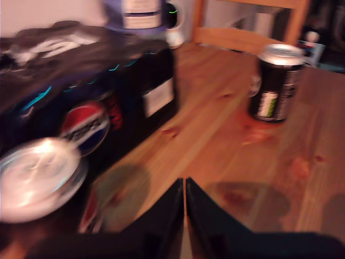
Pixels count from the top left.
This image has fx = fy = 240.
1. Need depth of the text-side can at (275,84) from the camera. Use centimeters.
The camera is 35.5 centimeters from the text-side can at (275,84).
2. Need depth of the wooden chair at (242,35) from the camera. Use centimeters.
The camera is 74.3 centimeters from the wooden chair at (242,35).
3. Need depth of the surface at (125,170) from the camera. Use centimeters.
The camera is 31.7 centimeters from the surface at (125,170).
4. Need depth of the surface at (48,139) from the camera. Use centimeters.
The camera is 18.6 centimeters from the surface at (48,139).
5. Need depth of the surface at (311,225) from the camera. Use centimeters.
The camera is 25.9 centimeters from the surface at (311,225).
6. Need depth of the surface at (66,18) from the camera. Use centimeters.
The camera is 50.3 centimeters from the surface at (66,18).
